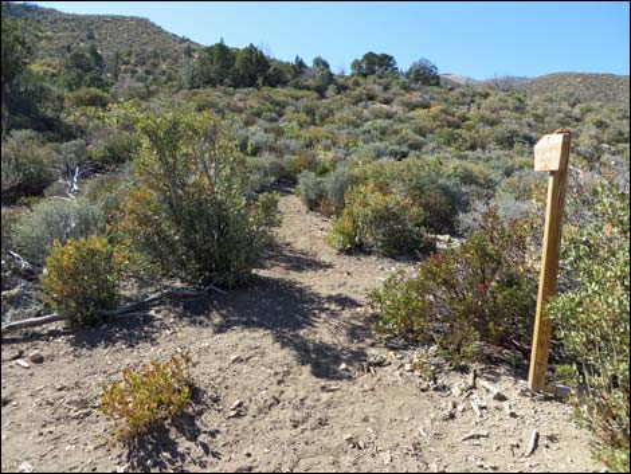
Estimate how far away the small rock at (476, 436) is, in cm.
302.7
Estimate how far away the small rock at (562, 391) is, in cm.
327.7
